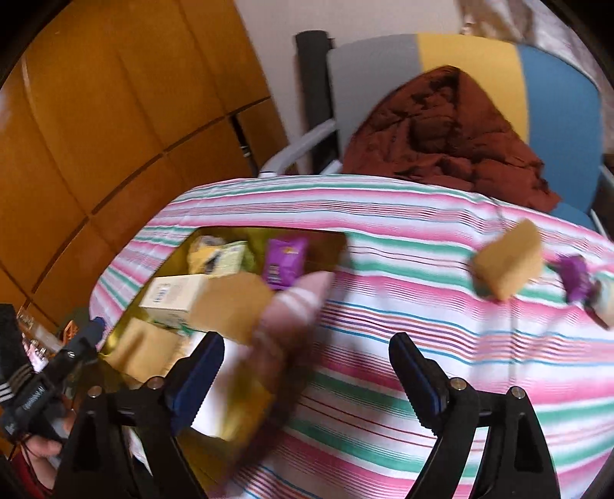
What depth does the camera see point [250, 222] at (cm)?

Point [250, 222] sits about 41.6cm away.

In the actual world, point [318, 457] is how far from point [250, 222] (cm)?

It's about 37.6cm.

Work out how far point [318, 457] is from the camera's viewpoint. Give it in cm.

It's roughly 14.1cm from the lens.

